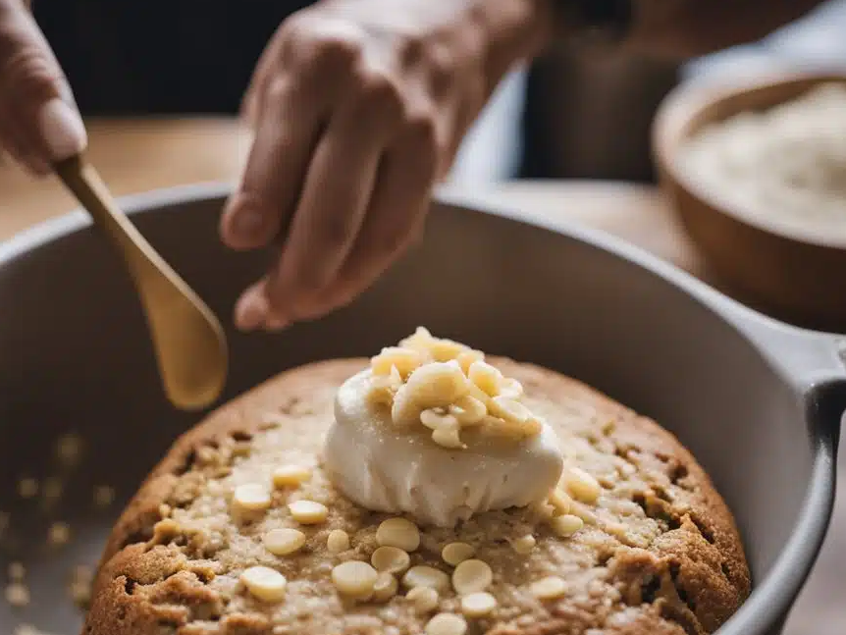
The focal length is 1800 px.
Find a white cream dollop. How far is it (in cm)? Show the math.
Pixel: (432, 465)
Edge pixels: (325, 444), (555, 484)
Size in pixels = sqrt((555 - 325)^2 + (484 - 444)^2) = 233 px
Real size: about 6.9 cm
Distance = focal length * real size / size in pixels = 1800 * 6.9 / 233 = 53.3 cm
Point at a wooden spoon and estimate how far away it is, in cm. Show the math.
Pixel: (159, 299)
Edge pixels: (75, 156), (216, 397)
Size in pixels = sqrt((216 - 75)^2 + (397 - 156)^2) = 279 px
Real size: about 9.9 cm
Distance = focal length * real size / size in pixels = 1800 * 9.9 / 279 = 63.9 cm
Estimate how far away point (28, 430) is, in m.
0.676
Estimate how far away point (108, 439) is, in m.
0.696
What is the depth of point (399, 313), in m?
0.701
